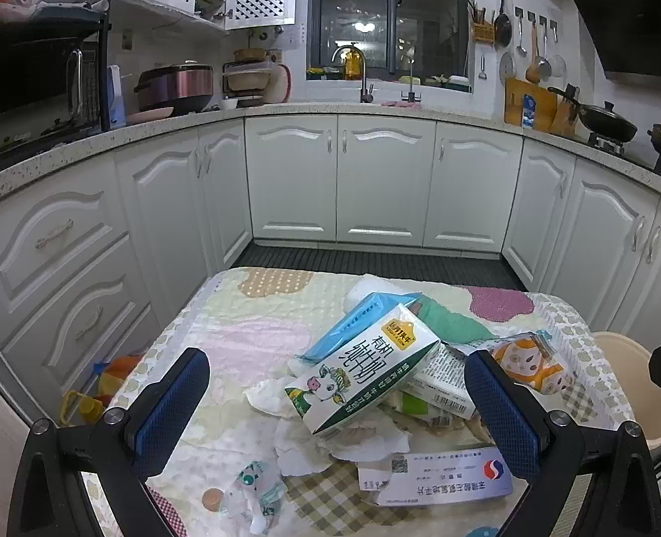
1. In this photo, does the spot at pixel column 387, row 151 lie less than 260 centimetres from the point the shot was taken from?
yes
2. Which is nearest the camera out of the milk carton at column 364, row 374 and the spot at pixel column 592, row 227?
the milk carton at column 364, row 374
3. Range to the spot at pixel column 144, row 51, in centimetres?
96.2 centimetres
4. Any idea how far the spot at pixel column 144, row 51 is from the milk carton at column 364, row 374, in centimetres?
160.7 centimetres
